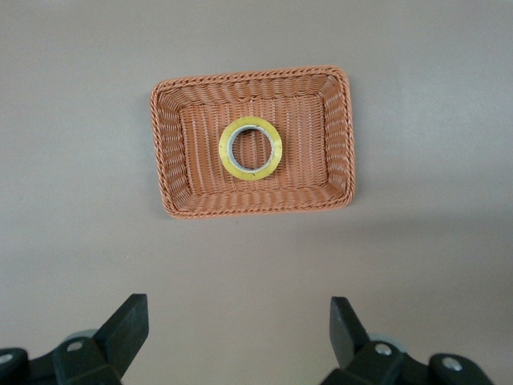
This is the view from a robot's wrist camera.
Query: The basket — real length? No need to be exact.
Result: It's 35 cm long.
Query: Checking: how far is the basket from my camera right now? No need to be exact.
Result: Around 58 cm.
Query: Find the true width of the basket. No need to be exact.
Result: Probably around 24 cm.
